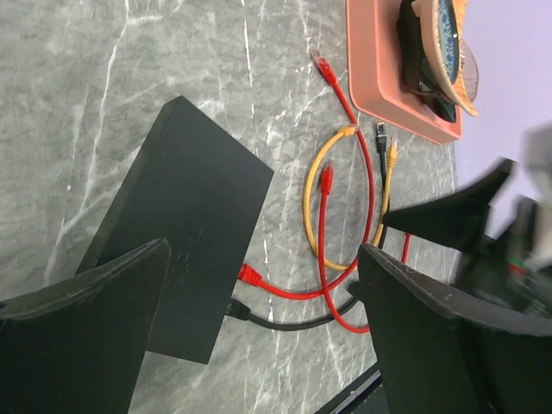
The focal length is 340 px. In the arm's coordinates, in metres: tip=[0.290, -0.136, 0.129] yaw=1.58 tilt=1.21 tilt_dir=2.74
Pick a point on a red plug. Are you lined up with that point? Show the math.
Red plug: pixel (323, 66)
Where the gripper would land if lowered vertically: (144, 251)
Error right in the picture ≈ 0.185 m
Error up in the picture ≈ 0.211 m
Picture right, in the arm's axes = (cos(yaw), sin(yaw)) = (cos(1.58), sin(1.58)) = (-0.009, 1.000)
Picture up, in the arm's axes = (-sin(yaw), cos(yaw)) = (-1.000, -0.009)
Move = error right · picture right + error up · picture up = 0.185 · (-0.009, 1.000) + 0.211 · (-1.000, -0.009) = (-0.213, 0.183) m
Target = tip + move = (0.290, -0.136) + (-0.213, 0.183) = (0.077, 0.047) m
Length of the move = √((-0.213)² + 0.183²) = 0.281 m
Lined up (within 0.02 m)? 0.281 ≥ 0.02, so no
